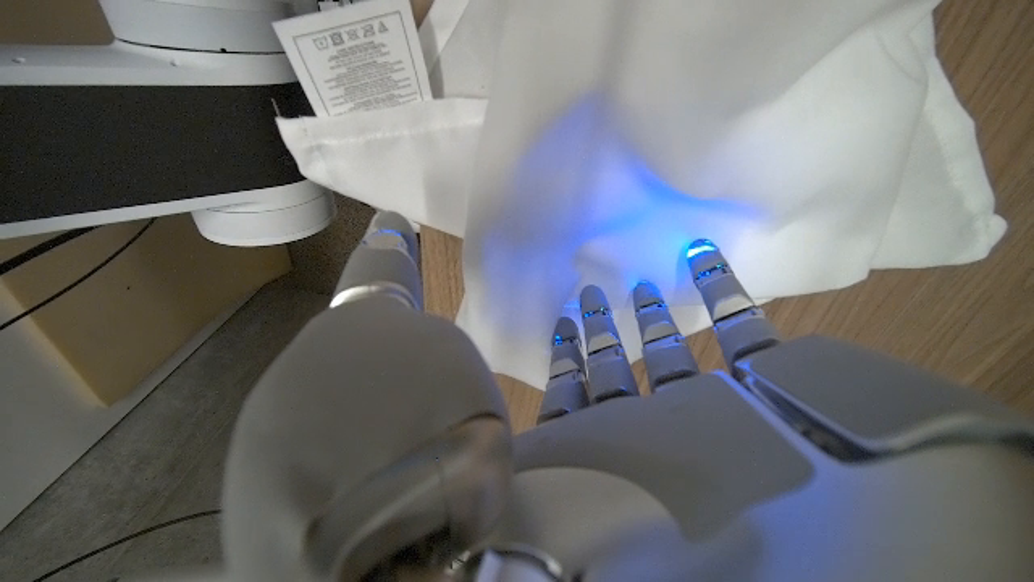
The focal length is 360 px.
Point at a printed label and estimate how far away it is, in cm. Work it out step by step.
Location: (351, 59)
Edge pixels: (295, 74), (419, 43)
Apparent size = sqrt((419 - 295)^2 + (74 - 43)^2) = 128 px
True size: about 5.0 cm
Depth = focal length * true size / apparent size = 360 * 5.0 / 128 = 14.1 cm
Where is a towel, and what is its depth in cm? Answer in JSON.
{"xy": [695, 146], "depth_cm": 14.0}
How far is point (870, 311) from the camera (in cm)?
23.0
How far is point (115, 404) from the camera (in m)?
0.854
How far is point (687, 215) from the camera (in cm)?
16.1
